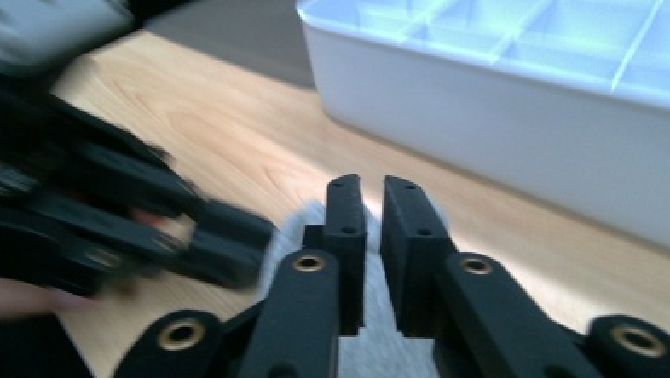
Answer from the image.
Camera distance of the spot at (416, 126)?
[A] 22.5 cm
[B] 36.4 cm
Answer: [A] 22.5 cm
Out of the spot at (251, 82) and the sock located at (381, 365), which one is the farther away?
[A] the sock located at (381, 365)
[B] the spot at (251, 82)
Answer: [B] the spot at (251, 82)
Is the spot at (317, 101) farther from the camera than the spot at (558, 269)?
[A] No
[B] Yes
Answer: [B] Yes
